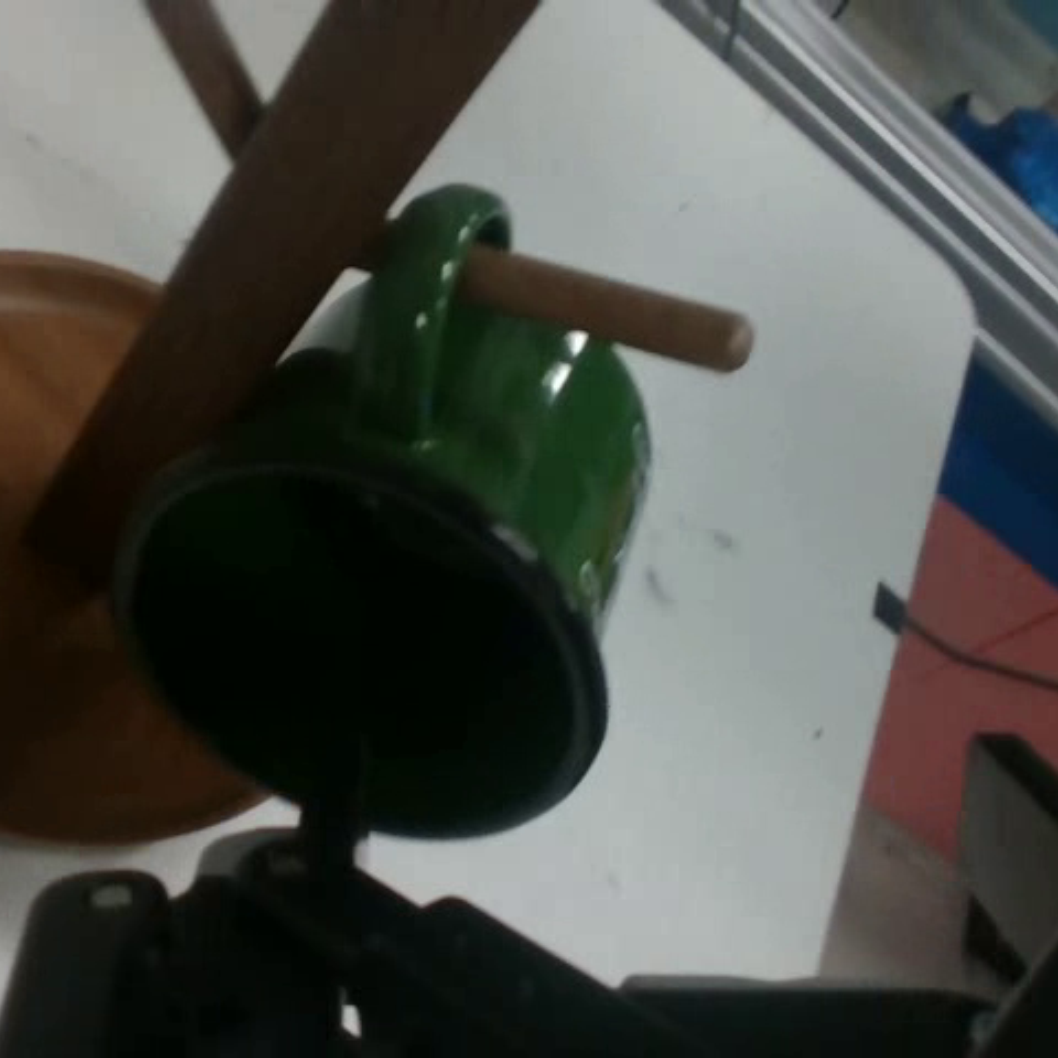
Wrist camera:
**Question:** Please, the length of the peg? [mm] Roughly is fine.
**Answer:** Measured along its longest side, the peg is about 46 millimeters.

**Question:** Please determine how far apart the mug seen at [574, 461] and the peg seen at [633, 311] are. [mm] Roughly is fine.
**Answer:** The distance of the mug from the peg is about 38 millimeters.

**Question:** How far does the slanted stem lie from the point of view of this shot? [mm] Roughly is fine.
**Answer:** In camera coordinates, the slanted stem has a depth of 212 millimeters.

